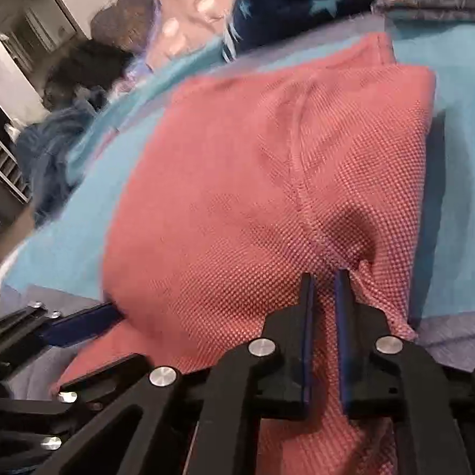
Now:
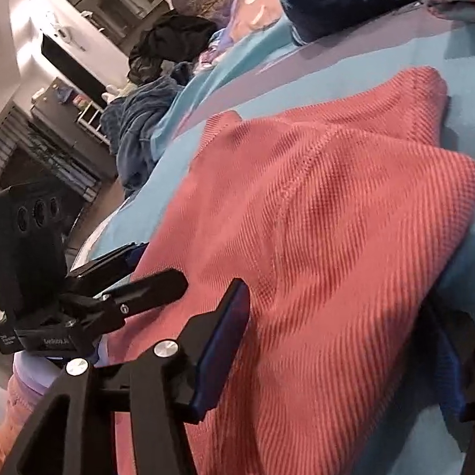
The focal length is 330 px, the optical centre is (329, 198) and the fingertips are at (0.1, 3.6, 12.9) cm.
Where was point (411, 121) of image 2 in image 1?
[379, 60]
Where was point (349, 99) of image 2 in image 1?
[324, 58]
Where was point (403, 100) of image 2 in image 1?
[371, 49]
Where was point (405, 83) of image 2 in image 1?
[371, 39]
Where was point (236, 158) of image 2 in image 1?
[229, 98]
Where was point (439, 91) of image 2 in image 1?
[392, 46]
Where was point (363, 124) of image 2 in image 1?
[340, 68]
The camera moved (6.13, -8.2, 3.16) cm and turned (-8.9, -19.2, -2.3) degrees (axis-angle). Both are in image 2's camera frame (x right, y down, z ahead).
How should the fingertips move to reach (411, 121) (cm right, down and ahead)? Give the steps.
In image 1: (379, 60)
Lens distortion: too large to triangulate
Estimated depth ≈ 13.0 cm
Right of the camera ≈ 3.3 cm
Down from the camera ≈ -3.2 cm
Offset = (right, down, depth) - fingertips = (3.3, -3.2, 13.0) - (0.1, 3.6, 12.9) = (3.2, -6.8, 0.1) cm
Between the fingers? no
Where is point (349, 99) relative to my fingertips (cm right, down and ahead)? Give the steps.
In image 1: (324, 58)
Lens distortion: too large to triangulate
Estimated depth ≈ 16.9 cm
Right of the camera ≈ 1.0 cm
Down from the camera ≈ -5.3 cm
Offset = (right, down, depth) - fingertips = (1.0, -5.3, 16.9) - (0.1, 3.6, 12.9) = (0.9, -8.9, 4.0) cm
Between the fingers? no
